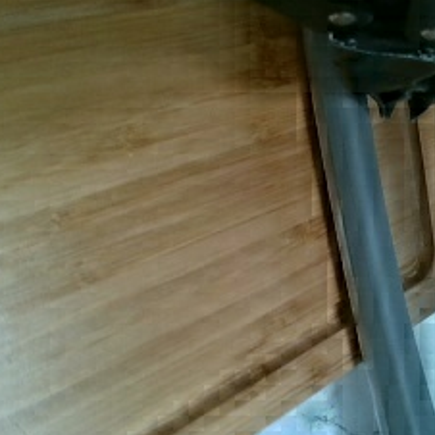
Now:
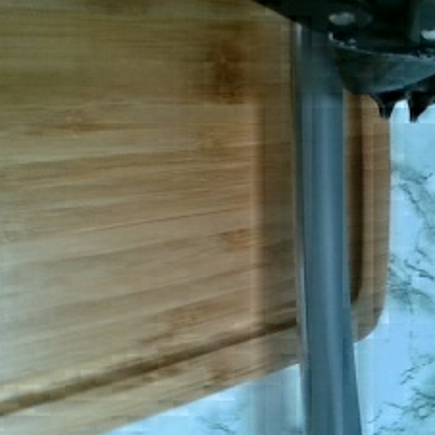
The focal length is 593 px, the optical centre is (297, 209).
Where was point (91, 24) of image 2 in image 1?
[122, 25]
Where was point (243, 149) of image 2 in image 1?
[298, 133]
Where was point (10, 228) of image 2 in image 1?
[86, 269]
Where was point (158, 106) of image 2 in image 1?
[207, 104]
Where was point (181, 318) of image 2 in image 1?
[272, 323]
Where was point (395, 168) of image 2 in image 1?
out of view
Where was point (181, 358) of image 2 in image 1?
[279, 365]
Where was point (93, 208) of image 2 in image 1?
[164, 229]
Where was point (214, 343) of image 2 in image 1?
[307, 341]
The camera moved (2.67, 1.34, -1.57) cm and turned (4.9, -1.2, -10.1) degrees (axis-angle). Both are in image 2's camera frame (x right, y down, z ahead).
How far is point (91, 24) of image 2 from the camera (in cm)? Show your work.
Match in image 1: (122, 25)
Lens distortion: small
With the camera's turn undone = (122, 25) rotated by (-4.9, 1.2, 10.1) degrees = (169, 54)
Shift in x = 169 - 91 = 78 px
Pixels from centre = 169 - 297 = -128 px
Depth = (focal length · move right - pixels from centre · move ahead) / shift = (593 · 2.67 - (-128) · (-1.57)) / 78 = (1583.31 - 200.96) / 78 = 1382.35 / 78 = 17.7 cm
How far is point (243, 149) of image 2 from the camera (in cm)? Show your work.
Match in image 1: (298, 133)
Lens distortion: small
With the camera's turn undone = (298, 133) rotated by (-4.9, 1.2, 10.1) degrees = (319, 186)
Shift in x = 319 - 243 = 76 px
Pixels from centre = 319 - 297 = 22 px
Depth = (focal length · move right - pixels from centre · move ahead) / shift = (593 · 2.67 - 22 · (-1.57)) / 76 = (1583.31 - (-34.54)) / 76 = 1617.85 / 76 = 21.3 cm
